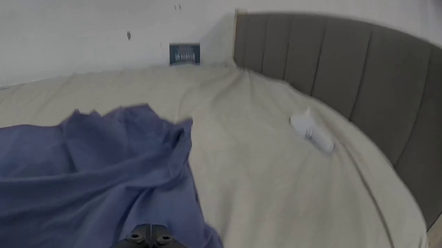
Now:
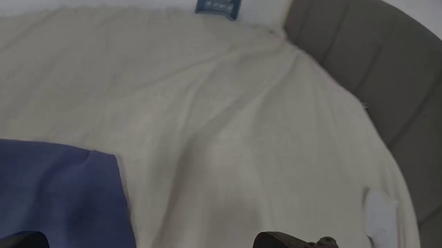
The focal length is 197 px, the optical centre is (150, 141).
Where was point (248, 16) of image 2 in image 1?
[207, 59]
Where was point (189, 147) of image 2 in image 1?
[185, 112]
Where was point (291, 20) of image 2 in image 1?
[237, 51]
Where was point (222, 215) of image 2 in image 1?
[205, 125]
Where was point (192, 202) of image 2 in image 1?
[192, 123]
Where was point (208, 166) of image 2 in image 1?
[195, 115]
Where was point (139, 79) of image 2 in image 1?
[154, 97]
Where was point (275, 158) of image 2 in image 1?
[225, 110]
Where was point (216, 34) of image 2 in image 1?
[187, 74]
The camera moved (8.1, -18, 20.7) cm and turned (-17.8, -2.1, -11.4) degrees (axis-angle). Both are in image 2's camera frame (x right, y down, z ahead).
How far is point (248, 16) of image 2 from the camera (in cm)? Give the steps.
In image 1: (207, 59)
Lens distortion: too large to triangulate
Depth by eye ≈ 66.2 cm
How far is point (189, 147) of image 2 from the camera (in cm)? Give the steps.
In image 1: (185, 112)
Lens distortion: small
Corrected for the turn = (185, 112) rotated by (17.8, 2.1, 11.4) degrees = (208, 54)
Parallax in y = 54 − 147 = -93 px
Pixels from centre = 54 − 141 = -87 px
Depth = (focal length × move down − pixels from centre × move ahead) / parallax = (197 × (-18) − (-87) × 20.7) / (-93) = (-3546 − (-1800.9)) / (-93) = -1745.1 / (-93) = 18.8 cm
